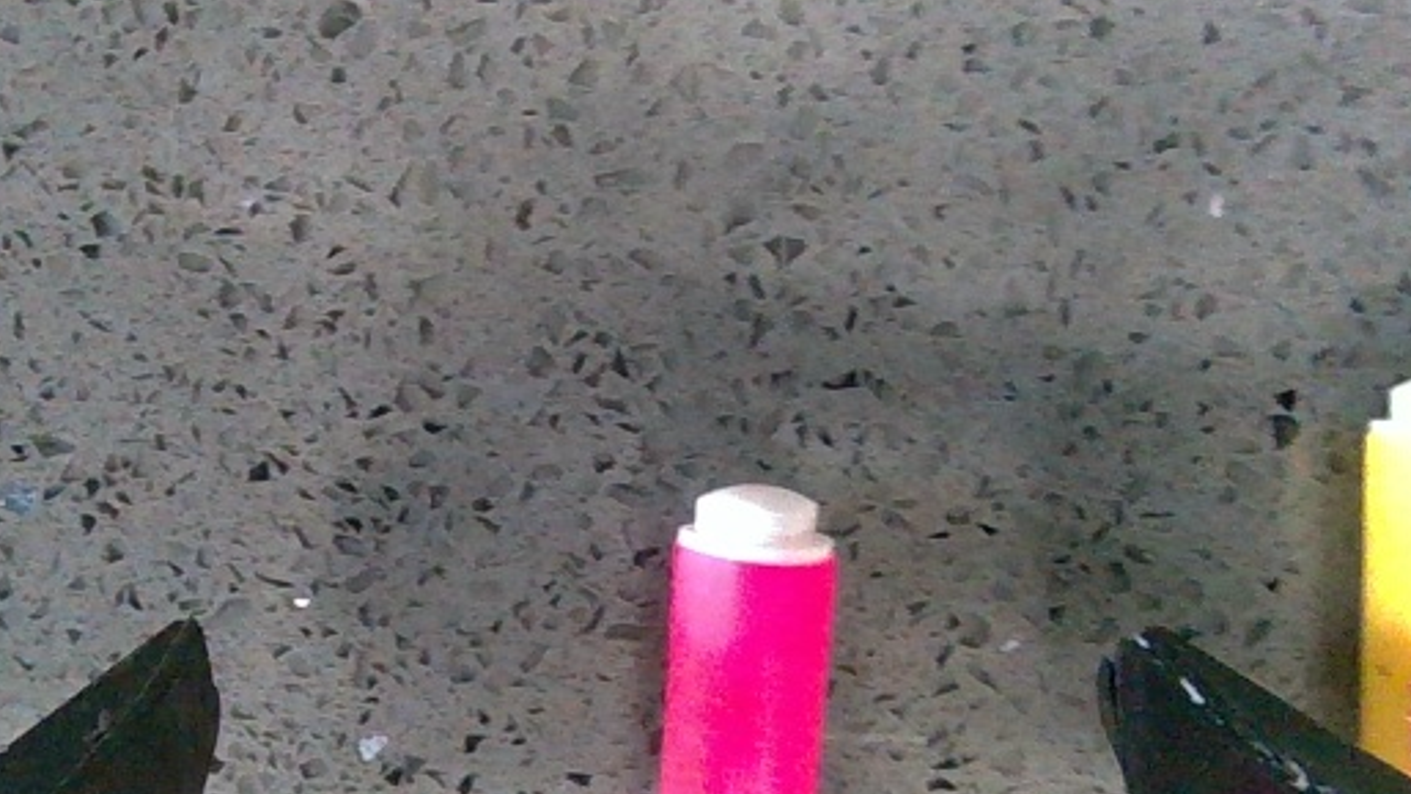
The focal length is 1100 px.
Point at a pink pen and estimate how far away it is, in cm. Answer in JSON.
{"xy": [742, 787], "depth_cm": 10.1}
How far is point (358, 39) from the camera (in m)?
0.112
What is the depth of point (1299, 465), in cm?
10.8
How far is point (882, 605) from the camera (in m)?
0.112
